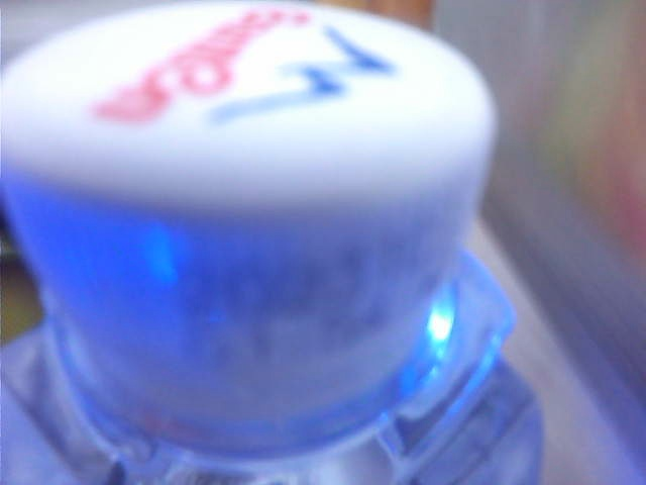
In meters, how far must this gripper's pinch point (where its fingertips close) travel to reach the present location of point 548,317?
0.12

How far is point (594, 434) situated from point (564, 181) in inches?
3.31

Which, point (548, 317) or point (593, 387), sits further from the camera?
point (548, 317)

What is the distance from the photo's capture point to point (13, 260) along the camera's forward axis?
0.30m

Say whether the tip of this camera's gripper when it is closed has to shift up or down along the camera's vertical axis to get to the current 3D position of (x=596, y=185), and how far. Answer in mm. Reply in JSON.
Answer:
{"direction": "up", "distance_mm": 55}

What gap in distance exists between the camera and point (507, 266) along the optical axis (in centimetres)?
19.8

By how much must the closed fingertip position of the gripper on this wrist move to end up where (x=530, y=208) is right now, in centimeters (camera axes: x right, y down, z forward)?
(8.8, -5.0, 8.4)

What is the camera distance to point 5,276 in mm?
289

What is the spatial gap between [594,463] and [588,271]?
0.06m

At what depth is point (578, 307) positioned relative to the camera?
0.504ft

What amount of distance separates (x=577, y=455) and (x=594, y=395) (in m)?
0.03

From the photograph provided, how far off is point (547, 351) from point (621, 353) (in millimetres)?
38

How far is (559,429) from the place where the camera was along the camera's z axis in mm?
168

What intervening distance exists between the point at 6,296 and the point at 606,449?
0.31 m

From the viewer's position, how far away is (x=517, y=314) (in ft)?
0.63

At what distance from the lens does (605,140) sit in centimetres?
14.4

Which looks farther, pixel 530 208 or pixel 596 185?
pixel 530 208

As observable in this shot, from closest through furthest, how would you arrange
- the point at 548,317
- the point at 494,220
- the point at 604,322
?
the point at 604,322 → the point at 548,317 → the point at 494,220

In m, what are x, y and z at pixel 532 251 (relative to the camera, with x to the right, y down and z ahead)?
(0.079, 0.004, 0.179)

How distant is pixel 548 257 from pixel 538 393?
55mm

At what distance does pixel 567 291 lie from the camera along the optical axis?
159 millimetres

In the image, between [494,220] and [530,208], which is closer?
[530,208]

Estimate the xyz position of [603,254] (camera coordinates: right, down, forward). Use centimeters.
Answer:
(8.5, 0.4, 14.3)

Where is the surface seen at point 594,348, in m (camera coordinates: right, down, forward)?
(0.085, 0.034, 0.147)

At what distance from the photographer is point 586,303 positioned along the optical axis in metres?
0.15

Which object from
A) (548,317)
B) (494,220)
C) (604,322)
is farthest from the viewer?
(494,220)
